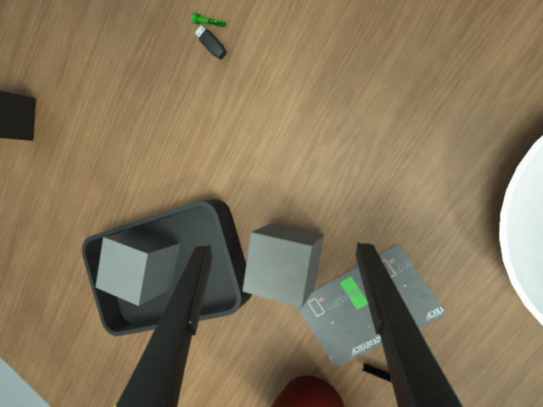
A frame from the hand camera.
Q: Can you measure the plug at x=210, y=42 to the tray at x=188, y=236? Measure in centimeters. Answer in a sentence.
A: Taking depth into account, the plug at x=210, y=42 and the tray at x=188, y=236 are 14.8 cm apart.
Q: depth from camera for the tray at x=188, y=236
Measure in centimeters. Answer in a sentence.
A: From where the picture was taken, the tray at x=188, y=236 is about 27.7 cm away.
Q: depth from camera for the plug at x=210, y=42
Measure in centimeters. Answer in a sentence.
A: The distance from the camera to the plug at x=210, y=42 is 25.2 cm.
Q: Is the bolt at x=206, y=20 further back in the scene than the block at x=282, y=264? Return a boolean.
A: True
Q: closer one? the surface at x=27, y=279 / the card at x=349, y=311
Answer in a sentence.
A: Of the two, the surface at x=27, y=279 and the card at x=349, y=311, the one nearest the camera is the card at x=349, y=311.
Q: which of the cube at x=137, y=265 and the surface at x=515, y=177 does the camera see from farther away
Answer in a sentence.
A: Comparing how far the cube at x=137, y=265 and the surface at x=515, y=177 are from the camera, the farther is the cube at x=137, y=265.
